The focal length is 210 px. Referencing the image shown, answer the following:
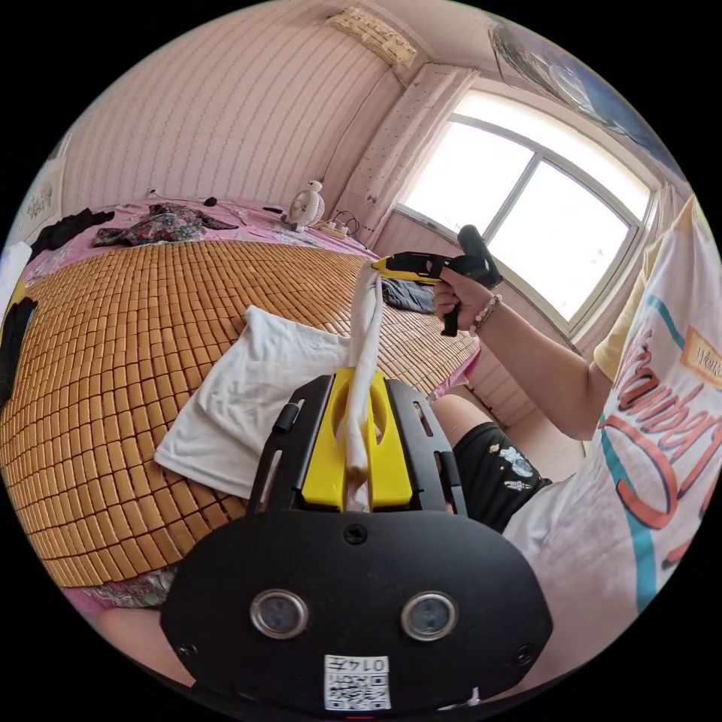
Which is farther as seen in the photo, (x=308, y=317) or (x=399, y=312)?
(x=399, y=312)

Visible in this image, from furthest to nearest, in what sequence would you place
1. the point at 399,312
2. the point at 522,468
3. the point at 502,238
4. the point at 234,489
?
1. the point at 502,238
2. the point at 399,312
3. the point at 522,468
4. the point at 234,489

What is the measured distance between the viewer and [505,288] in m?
1.452

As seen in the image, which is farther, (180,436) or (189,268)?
(189,268)

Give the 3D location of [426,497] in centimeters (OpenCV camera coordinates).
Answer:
(2.0, 4.2, 6.0)

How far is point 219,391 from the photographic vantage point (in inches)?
11.46

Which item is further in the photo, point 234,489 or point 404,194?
point 404,194

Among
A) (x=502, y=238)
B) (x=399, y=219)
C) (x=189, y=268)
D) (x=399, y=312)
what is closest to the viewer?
(x=189, y=268)

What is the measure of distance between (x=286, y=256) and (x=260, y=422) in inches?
29.32

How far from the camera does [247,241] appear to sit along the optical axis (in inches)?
29.33

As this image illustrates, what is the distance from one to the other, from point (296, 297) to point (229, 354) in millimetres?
312

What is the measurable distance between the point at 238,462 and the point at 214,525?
0.296 ft

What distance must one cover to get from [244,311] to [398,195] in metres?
2.063

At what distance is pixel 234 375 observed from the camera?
0.324 metres

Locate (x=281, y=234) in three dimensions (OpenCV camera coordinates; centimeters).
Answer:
(-45.8, -74.0, 98.9)

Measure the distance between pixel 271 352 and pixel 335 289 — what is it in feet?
1.420

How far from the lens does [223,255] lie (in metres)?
0.584

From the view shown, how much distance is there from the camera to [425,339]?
0.769 metres

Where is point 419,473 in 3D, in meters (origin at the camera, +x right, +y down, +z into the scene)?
(0.019, 0.037, 0.067)

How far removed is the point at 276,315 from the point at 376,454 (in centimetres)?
50.3

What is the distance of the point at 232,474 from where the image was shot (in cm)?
22.2

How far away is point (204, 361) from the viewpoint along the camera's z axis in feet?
1.038

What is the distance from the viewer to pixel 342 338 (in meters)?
0.508
